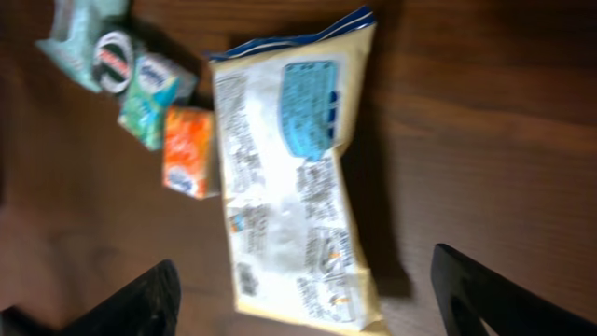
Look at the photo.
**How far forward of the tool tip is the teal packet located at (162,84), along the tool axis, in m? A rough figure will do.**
Roughly 0.19m.

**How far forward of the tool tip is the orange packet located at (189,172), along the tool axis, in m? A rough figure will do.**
Roughly 0.15m.

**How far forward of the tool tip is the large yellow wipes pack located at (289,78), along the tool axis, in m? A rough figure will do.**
Roughly 0.12m.

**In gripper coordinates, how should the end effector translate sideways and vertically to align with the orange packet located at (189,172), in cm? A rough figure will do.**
Left by 9cm; down by 4cm.

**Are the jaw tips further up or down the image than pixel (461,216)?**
Down.

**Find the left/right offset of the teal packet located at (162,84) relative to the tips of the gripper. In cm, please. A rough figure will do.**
Left by 11cm.

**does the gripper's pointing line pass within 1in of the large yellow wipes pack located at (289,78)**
No.

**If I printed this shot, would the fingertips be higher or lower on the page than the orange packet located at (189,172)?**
Lower.

